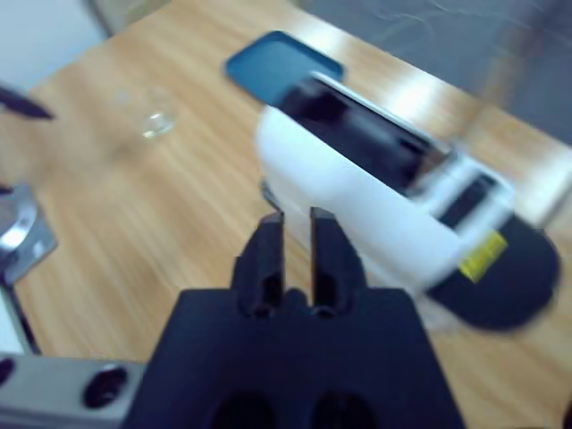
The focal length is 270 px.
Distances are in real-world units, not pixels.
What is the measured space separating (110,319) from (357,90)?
57.5 centimetres

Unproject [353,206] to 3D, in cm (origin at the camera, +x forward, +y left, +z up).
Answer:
(20.1, -4.5, 1.6)

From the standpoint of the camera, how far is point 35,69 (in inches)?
25.43

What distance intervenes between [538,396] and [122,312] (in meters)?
0.551

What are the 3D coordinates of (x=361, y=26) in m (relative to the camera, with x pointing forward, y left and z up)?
(1.752, -0.451, 1.338)

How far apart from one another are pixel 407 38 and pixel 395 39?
7.7 centimetres

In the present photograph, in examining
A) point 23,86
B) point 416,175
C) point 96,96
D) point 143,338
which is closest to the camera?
point 416,175

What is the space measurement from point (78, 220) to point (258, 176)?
328 millimetres

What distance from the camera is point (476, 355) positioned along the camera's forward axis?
1.055ft

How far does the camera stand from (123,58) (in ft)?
2.090

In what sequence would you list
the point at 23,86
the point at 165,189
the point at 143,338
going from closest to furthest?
the point at 143,338
the point at 165,189
the point at 23,86

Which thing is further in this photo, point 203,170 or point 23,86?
point 23,86

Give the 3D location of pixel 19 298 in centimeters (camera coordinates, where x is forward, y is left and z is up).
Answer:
(41.6, 44.6, -11.6)

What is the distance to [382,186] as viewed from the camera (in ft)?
0.602

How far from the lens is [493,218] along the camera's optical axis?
160 mm

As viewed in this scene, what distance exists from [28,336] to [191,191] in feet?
1.089

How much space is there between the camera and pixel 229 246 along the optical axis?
16.33 inches

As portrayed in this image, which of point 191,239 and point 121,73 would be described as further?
point 121,73

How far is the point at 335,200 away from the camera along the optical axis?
21.1 cm

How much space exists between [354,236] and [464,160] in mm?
94

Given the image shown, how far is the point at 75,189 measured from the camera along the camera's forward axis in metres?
0.493

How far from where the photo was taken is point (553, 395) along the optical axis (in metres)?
0.293
